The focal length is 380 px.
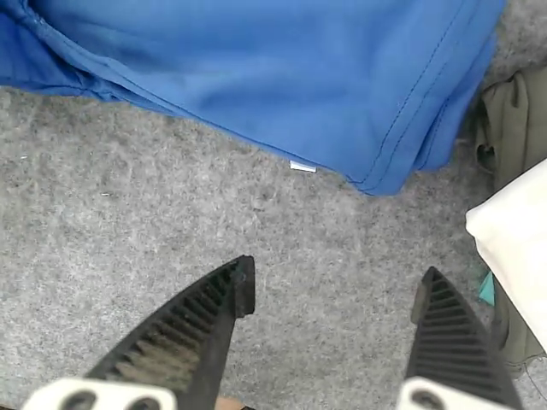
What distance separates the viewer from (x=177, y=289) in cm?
23.3

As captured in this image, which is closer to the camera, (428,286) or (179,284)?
(428,286)

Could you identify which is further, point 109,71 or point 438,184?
point 438,184

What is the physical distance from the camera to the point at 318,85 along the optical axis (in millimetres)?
193

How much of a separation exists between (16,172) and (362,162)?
187mm

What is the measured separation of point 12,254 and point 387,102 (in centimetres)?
22.4

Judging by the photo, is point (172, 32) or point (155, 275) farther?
point (155, 275)

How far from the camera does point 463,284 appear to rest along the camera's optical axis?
0.24m

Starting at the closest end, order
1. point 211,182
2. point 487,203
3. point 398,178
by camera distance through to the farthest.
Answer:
point 487,203 → point 398,178 → point 211,182

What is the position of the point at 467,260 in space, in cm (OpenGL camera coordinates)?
(11.4, -3.4, -23.7)

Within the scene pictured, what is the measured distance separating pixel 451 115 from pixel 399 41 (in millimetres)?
44

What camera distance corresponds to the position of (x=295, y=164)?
0.22 meters

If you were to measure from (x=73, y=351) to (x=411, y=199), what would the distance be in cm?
22.6

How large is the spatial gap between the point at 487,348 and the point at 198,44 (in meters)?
0.18

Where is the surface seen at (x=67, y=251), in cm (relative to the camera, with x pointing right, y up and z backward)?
(-12.4, -2.7, -22.4)

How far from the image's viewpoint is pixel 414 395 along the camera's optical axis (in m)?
0.07

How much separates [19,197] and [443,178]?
0.24m

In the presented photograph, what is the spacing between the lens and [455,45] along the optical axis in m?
0.17

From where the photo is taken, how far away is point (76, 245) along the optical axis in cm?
22.3

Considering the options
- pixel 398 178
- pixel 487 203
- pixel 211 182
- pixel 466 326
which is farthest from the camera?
pixel 211 182

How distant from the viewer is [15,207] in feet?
0.71

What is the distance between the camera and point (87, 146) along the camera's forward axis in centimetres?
21.0

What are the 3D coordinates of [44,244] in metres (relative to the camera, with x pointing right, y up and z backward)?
(-0.136, -0.023, -0.222)
